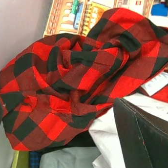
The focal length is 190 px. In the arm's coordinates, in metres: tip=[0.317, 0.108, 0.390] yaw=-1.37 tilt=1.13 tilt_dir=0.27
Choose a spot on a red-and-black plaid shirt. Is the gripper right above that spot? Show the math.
Red-and-black plaid shirt: at (89, 66)
Where the gripper would land: (73, 114)
Gap right in the picture ~ 0.026 m
Gap up in the picture ~ 0.066 m
Picture right, in the arm's axes = (cos(yaw), sin(yaw)) = (cos(-1.37), sin(-1.37)) = (0.199, -0.980)
Picture up, in the arm's axes = (-sin(yaw), cos(yaw)) = (0.980, 0.199)
Move = gap right * picture right + gap up * picture up = 0.026 * (0.199, -0.980) + 0.066 * (0.980, 0.199) = (0.070, -0.012) m
New position = tip + move = (0.317, 0.108) + (0.070, -0.012) = (0.387, 0.096) m
Distance to move = sqrt(0.070**2 + (-0.012)**2) = 0.071 m
Lined up (within 0.02 m)? 0.071 >= 0.02, so no
